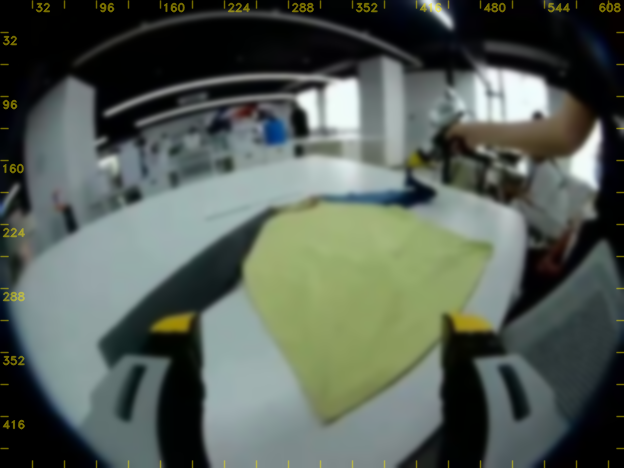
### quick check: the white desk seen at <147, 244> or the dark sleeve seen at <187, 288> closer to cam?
the dark sleeve

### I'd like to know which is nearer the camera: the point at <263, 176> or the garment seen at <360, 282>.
the garment seen at <360, 282>

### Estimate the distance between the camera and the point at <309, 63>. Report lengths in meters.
3.657 meters

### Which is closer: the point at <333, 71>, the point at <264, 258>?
the point at <264, 258>

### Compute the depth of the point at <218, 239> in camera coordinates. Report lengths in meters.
0.384 meters

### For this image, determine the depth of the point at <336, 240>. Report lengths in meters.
0.357 meters

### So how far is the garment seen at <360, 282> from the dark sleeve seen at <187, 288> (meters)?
0.257 meters

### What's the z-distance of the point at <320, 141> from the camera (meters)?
2.688 meters

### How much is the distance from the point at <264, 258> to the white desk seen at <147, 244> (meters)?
0.349 meters

